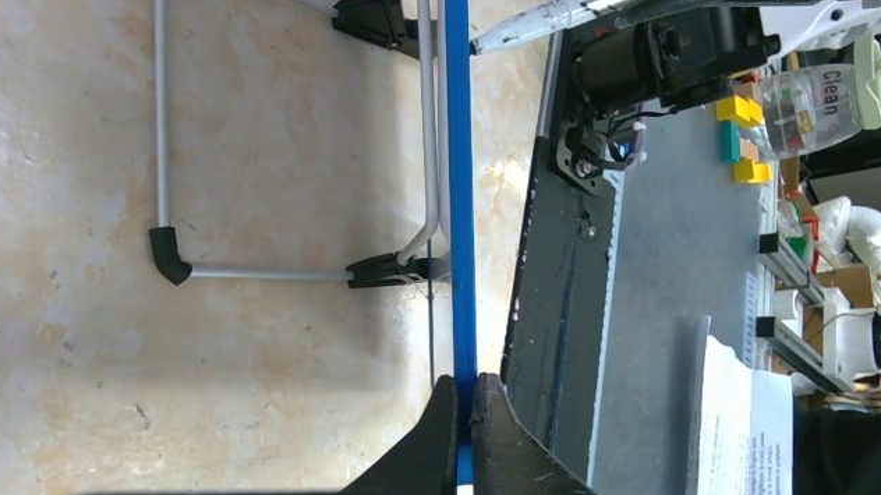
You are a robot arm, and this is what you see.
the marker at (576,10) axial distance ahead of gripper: 9.8cm.
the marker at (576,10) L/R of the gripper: Right.
